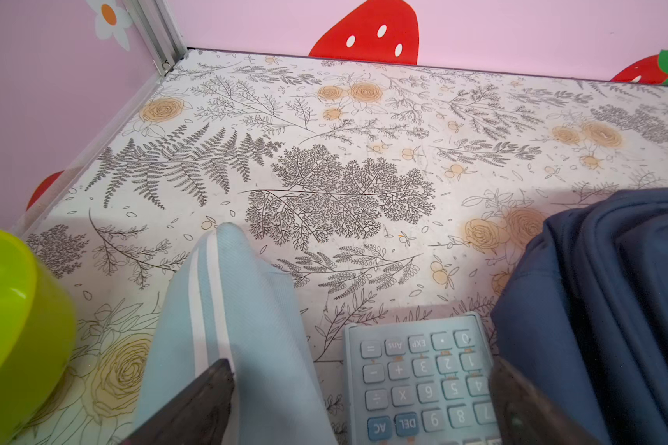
left/right shift for the pale-blue calculator: Right: 31 millimetres
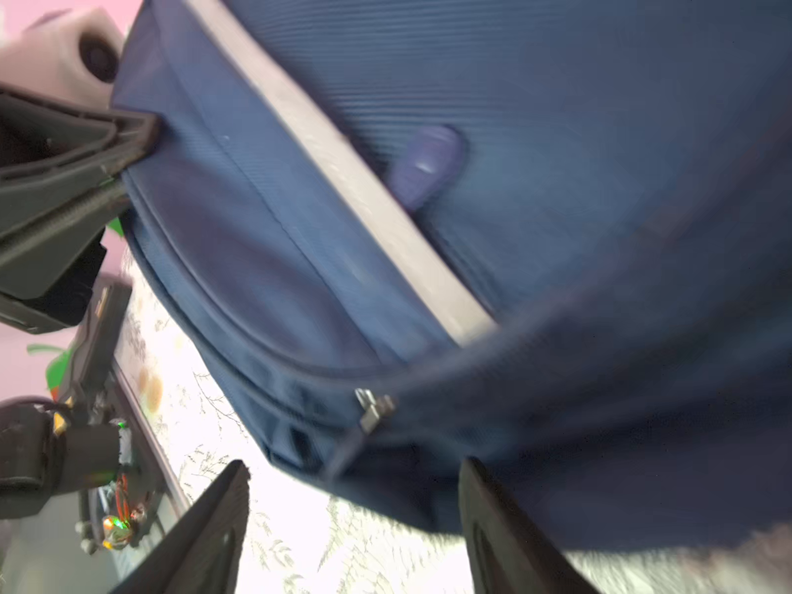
left/right shift for the bag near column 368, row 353: Right: 5 millimetres
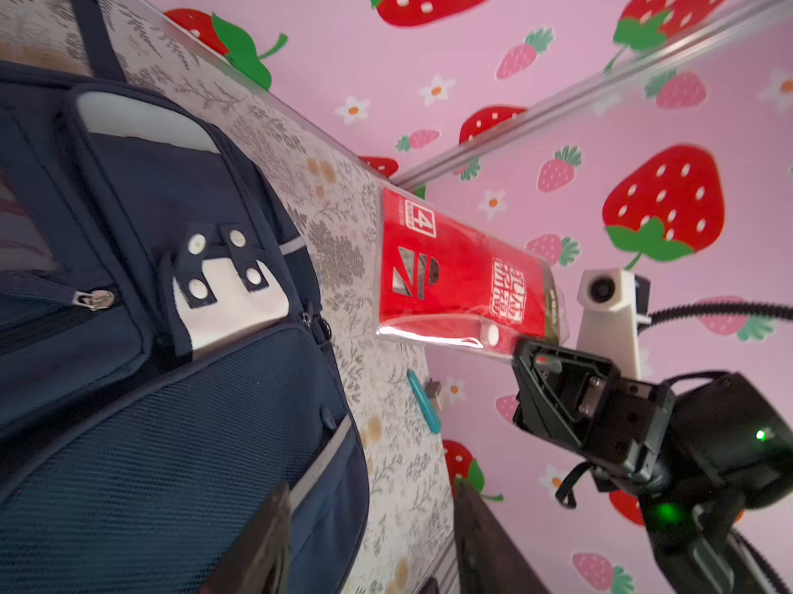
left/right shift for the zip near column 42, row 329: Left: 165 millimetres
